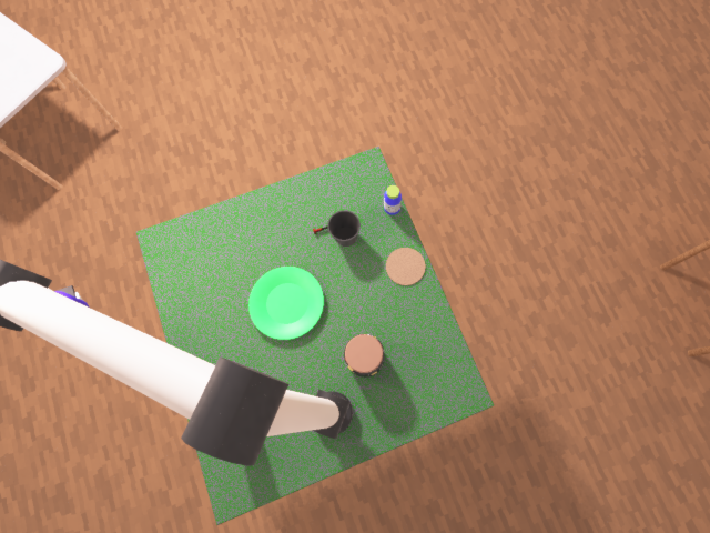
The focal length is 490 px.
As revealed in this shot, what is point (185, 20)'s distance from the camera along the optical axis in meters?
2.561

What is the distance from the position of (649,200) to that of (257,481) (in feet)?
6.721

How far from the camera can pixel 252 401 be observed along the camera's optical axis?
44.2 centimetres

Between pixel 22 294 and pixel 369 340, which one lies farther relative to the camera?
pixel 369 340

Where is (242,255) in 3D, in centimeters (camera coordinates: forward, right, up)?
(123.3, -27.8, 2.6)

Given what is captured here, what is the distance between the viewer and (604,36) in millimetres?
2413

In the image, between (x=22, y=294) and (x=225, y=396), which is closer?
(x=225, y=396)

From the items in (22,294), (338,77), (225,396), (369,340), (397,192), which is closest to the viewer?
(225,396)

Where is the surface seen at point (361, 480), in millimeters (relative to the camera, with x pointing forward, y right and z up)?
(1896, 25, -833)

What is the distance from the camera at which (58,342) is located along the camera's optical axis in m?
0.586

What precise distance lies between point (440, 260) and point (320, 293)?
1.060 metres

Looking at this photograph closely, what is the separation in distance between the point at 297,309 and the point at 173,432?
114.1 centimetres

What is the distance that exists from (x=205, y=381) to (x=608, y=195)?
7.179 feet

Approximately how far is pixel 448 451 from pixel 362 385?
0.969 meters

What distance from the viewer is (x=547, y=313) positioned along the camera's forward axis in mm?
2034

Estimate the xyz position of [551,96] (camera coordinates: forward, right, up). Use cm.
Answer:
(233.0, 96.9, 83.7)

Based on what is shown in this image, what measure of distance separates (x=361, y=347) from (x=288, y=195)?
45.7 cm

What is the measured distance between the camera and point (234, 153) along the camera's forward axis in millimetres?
2329

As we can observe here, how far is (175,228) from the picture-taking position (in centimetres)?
126.4

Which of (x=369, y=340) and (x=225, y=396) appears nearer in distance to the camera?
(x=225, y=396)

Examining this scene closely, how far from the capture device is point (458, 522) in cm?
183.2

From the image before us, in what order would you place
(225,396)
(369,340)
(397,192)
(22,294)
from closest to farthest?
(225,396)
(22,294)
(369,340)
(397,192)

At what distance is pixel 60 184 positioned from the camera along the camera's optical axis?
231.1 centimetres
